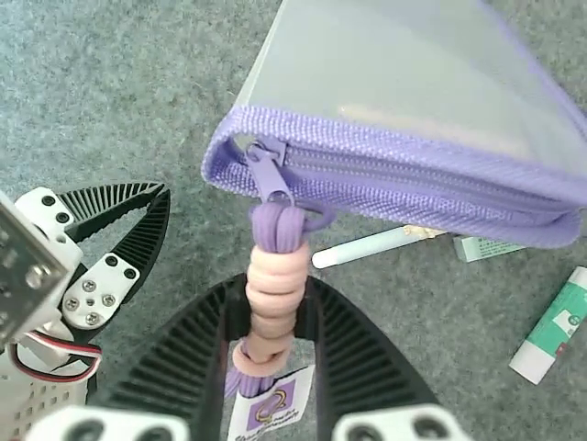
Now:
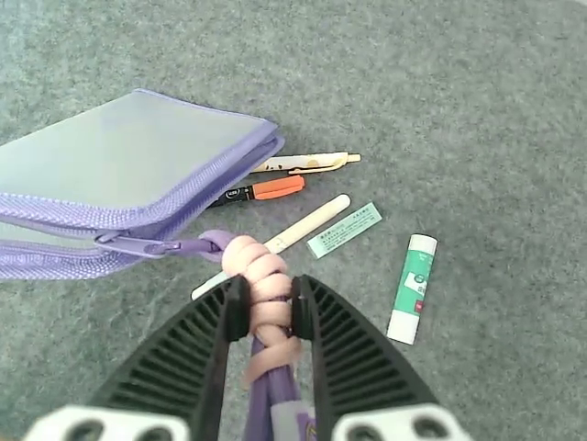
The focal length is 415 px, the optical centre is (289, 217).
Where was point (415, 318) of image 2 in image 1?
[551, 359]
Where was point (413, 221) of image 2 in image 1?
[582, 249]
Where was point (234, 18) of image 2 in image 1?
out of view
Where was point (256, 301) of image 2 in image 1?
moved
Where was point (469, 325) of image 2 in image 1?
out of view
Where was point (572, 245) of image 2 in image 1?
out of view
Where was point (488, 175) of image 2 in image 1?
out of view
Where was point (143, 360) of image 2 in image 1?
on the gripper
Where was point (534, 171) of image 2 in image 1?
out of view
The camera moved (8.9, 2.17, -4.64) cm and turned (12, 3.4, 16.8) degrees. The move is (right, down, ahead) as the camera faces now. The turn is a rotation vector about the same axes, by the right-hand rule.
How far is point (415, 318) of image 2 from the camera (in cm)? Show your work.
Same point in image 1: (551, 359)
Lens distortion: small
Corrected for the turn = (551, 359) rotated by (-12, -3.4, -16.8) degrees = (580, 370)
Parallax in x = 580 - 415 = 165 px
Pixels from centre = 580 - 289 = 291 px
Depth = (focal length * move right - pixels from centre * move ahead) / parallax = (415 * 8.9 - 291 * (-4.64)) / 165 = (3693.5 - (-1350.24)) / 165 = 5043.74 / 165 = 30.6 cm
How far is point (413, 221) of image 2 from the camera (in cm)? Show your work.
Same point in image 1: (582, 249)
Lens distortion: small
Corrected for the turn = (582, 249) rotated by (-12, -3.4, -16.8) degrees = (560, 252)
Parallax in x = 560 - 413 = 147 px
Pixels from centre = 560 - 289 = 271 px
Depth = (focal length * move right - pixels from centre * move ahead) / parallax = (415 * 8.9 - 271 * (-4.64)) / 147 = (3693.5 - (-1257.44)) / 147 = 4950.94 / 147 = 33.7 cm
